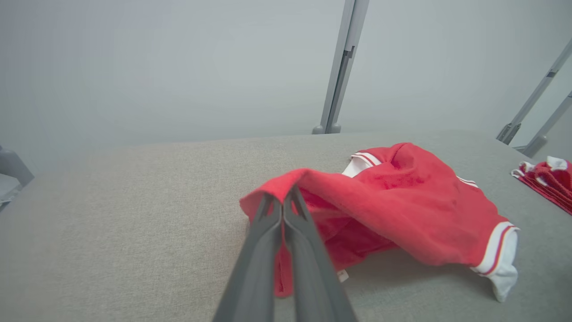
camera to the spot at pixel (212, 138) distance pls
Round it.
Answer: about 71 centimeters
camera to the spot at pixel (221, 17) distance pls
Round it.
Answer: about 52 centimeters
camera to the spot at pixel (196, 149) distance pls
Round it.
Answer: about 41 centimeters
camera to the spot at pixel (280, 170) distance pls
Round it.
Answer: about 37 centimeters
